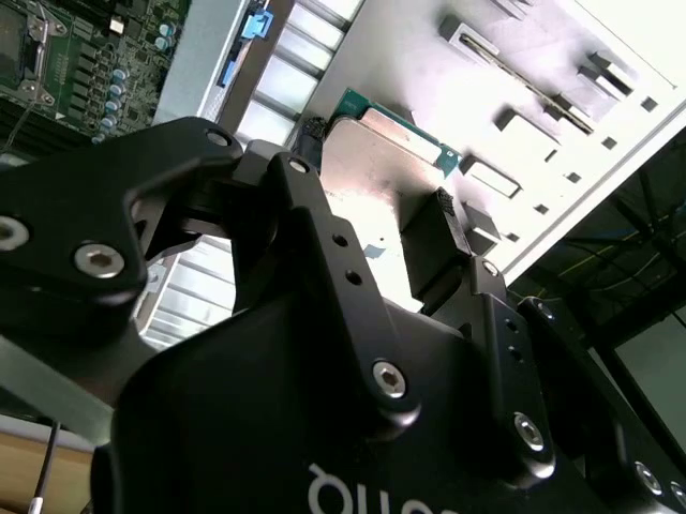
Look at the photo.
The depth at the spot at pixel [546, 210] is 418 millimetres.
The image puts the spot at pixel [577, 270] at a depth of 1520 millimetres.
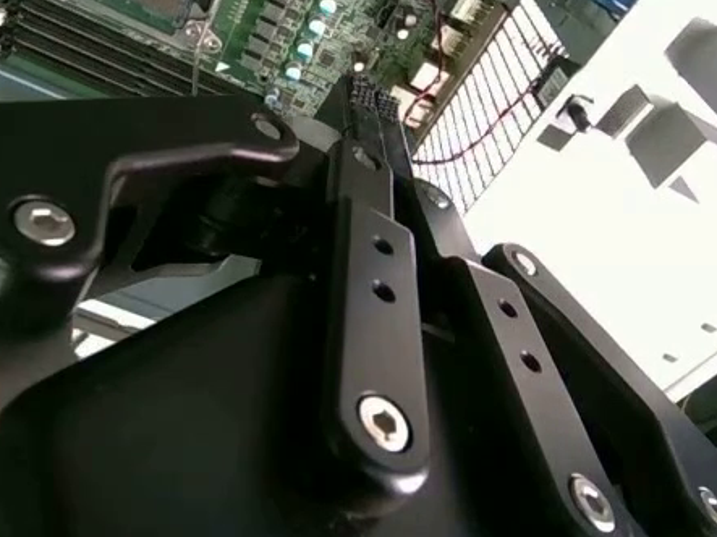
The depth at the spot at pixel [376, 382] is 75 millimetres.
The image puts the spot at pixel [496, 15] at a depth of 301 millimetres.
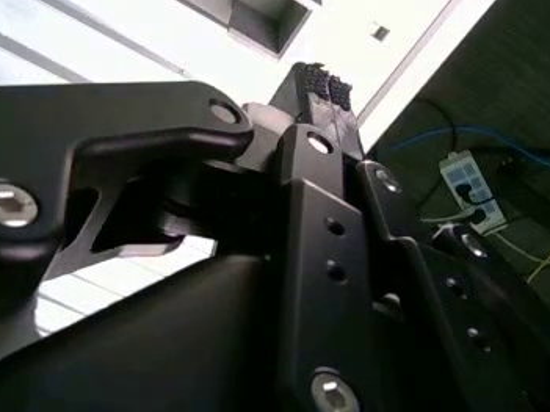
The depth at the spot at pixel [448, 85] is 1243 millimetres.
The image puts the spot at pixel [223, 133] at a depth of 114 millimetres.
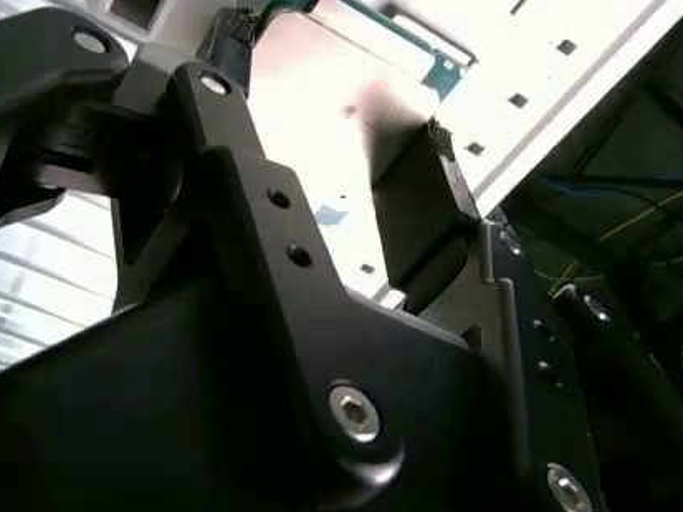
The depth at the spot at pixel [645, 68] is 1278 millimetres.
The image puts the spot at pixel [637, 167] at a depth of 1433 millimetres.
